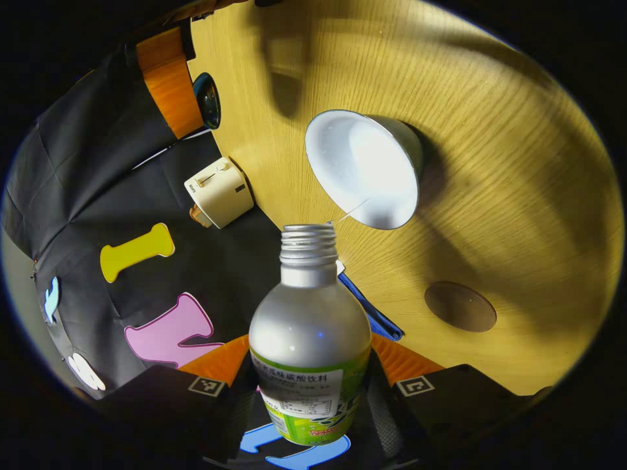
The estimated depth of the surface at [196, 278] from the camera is 0.551 metres.
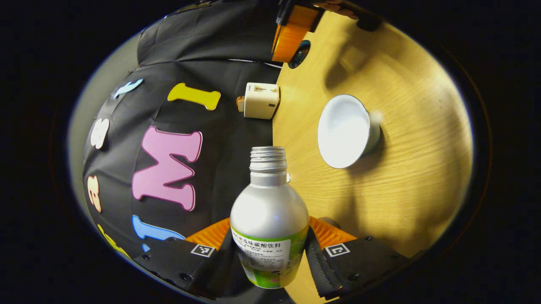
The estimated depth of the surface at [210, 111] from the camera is 0.641 metres.
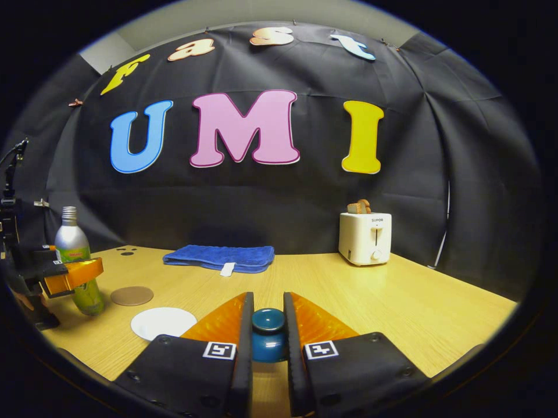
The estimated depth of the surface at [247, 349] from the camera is 0.063 metres.
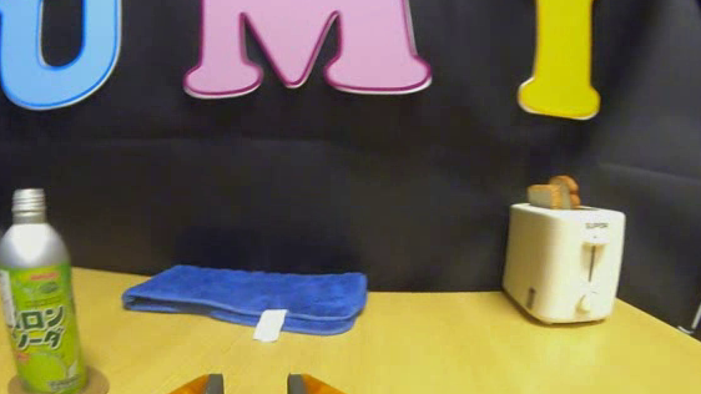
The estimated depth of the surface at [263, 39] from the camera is 0.562 metres.
